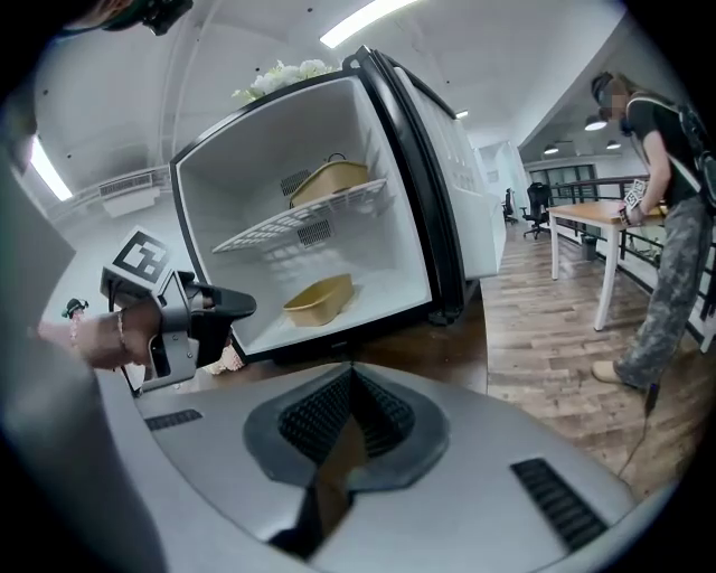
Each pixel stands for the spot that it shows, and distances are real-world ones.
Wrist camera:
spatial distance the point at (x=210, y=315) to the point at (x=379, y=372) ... 0.194 m.
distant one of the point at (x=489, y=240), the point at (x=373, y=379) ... The point at (x=489, y=240).
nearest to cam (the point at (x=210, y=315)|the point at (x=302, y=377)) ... The point at (x=302, y=377).
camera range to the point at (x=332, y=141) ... 0.363 m.
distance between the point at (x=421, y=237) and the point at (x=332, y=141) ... 0.350 m.
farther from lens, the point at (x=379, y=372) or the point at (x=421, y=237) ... The point at (x=421, y=237).
